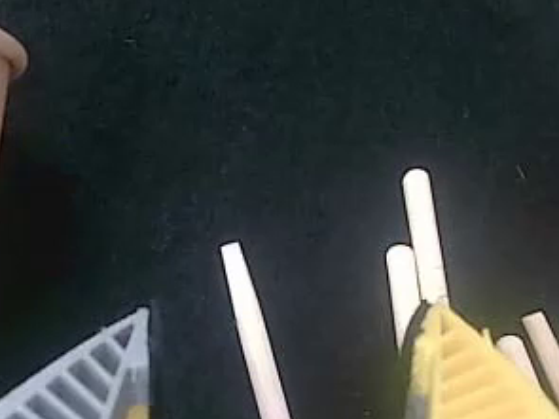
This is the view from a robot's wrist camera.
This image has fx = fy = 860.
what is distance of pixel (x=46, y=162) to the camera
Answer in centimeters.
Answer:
17.7 cm
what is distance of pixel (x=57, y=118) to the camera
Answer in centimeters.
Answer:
17.9 cm
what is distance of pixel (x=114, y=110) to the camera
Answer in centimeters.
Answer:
18.1 cm
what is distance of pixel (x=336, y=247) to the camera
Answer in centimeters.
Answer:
18.2 cm
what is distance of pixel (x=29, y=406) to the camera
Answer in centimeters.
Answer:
10.1 cm
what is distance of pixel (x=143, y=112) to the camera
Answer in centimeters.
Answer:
18.1 cm
